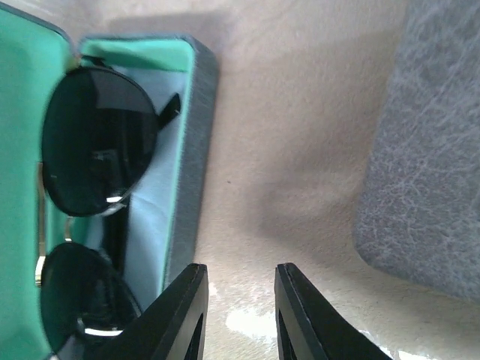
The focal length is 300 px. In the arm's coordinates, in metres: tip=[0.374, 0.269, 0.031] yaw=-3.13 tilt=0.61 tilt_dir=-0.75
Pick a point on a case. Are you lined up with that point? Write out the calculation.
Case: pixel (37, 52)
Spot straight below the gripper: (265, 263)
Offset right in the image ≈ -0.088 m
Offset up in the image ≈ 0.084 m
Image right, in the arm's axes = (cos(yaw), sin(yaw)) = (cos(-3.13), sin(-3.13)) = (-1.000, -0.012)
Image up, in the arm's axes = (-sin(yaw), cos(yaw)) = (0.012, -1.000)
Move = offset right × image right + offset up × image up = -0.088 × (-1.000, -0.012) + 0.084 × (0.012, -1.000) = (0.089, -0.083) m
Goal = tip + move = (0.374, 0.269) + (0.089, -0.083) = (0.463, 0.186) m
Length of the move = √(0.089² + (-0.083)²) = 0.122 m
Lined up (within 0.02 m)? 0.122 ≥ 0.02, so no
